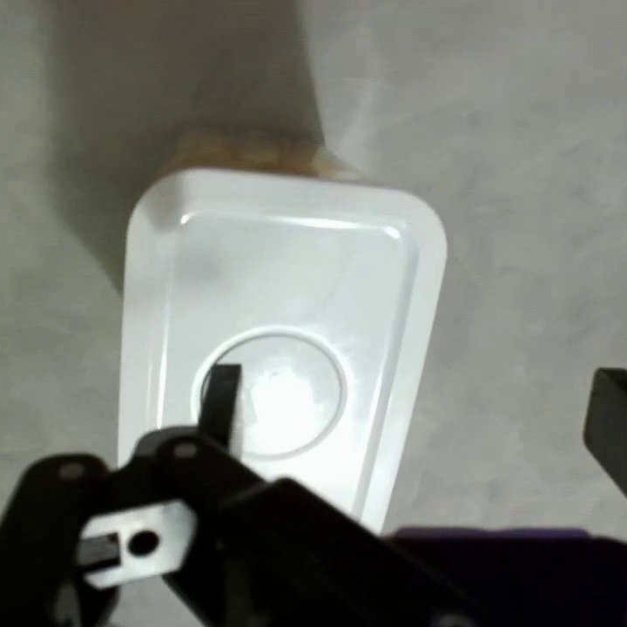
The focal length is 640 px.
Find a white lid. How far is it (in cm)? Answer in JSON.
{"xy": [286, 264], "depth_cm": 20.5}
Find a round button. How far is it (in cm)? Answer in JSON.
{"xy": [290, 394], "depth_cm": 22.5}
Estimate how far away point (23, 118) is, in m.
0.33
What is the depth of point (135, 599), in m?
0.47
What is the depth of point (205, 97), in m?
0.34
